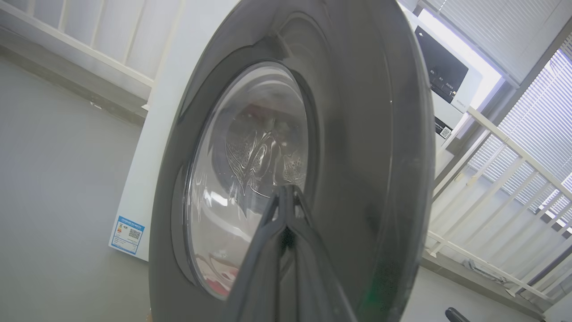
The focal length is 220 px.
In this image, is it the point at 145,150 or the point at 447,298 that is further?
the point at 447,298

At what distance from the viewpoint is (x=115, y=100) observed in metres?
1.052

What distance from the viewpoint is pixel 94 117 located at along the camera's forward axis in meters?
1.002

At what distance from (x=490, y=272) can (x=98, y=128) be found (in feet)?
9.801

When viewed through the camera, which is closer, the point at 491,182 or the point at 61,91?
the point at 61,91

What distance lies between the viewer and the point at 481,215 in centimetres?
161.0

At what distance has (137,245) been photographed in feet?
1.799

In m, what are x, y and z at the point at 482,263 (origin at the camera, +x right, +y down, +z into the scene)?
(1.653, 0.916, 1.749)

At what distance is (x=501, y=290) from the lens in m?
1.717

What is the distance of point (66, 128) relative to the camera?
852 millimetres

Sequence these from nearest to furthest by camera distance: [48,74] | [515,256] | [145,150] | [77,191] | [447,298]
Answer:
[145,150] → [77,191] → [48,74] → [447,298] → [515,256]

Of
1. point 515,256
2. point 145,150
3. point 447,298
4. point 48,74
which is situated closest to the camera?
point 145,150

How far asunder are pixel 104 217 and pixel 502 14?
6.817 feet

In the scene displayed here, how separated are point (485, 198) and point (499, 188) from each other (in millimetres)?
118

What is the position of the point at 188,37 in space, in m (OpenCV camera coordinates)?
(-0.186, -0.222, 0.400)

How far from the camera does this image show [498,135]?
1.317m

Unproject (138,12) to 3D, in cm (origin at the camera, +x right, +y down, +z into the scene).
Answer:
(-73.1, -70.7, 102.3)

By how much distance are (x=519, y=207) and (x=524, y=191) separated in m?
0.148

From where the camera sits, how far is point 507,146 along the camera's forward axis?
4.556 ft

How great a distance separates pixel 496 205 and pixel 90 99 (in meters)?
2.747

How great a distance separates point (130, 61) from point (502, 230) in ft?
9.413

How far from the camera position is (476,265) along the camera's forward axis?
1.768 metres

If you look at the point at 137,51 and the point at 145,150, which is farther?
the point at 137,51
